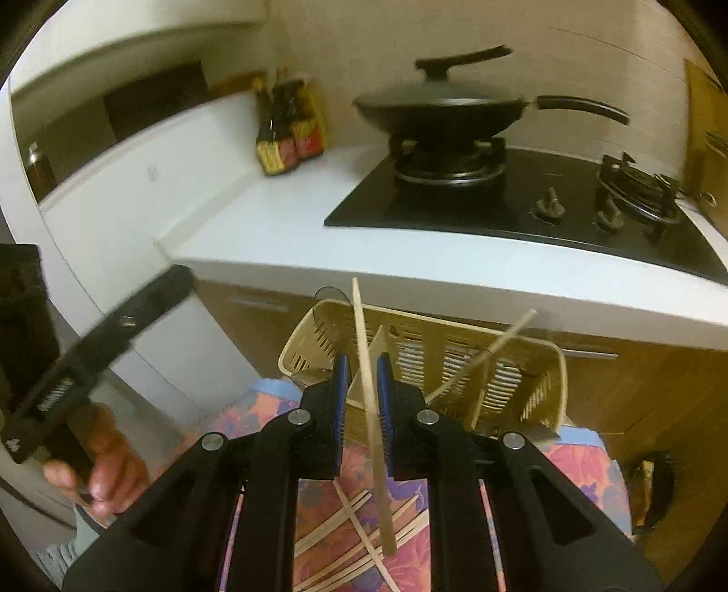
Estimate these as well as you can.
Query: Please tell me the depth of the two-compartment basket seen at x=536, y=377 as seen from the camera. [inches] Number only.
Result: 6.7
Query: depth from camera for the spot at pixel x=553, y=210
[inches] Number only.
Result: 11.2
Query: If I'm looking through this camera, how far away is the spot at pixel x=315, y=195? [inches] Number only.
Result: 19.5
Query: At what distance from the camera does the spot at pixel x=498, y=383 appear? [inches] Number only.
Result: 7.8
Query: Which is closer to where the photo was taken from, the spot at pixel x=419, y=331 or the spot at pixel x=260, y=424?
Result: spot at pixel x=419, y=331
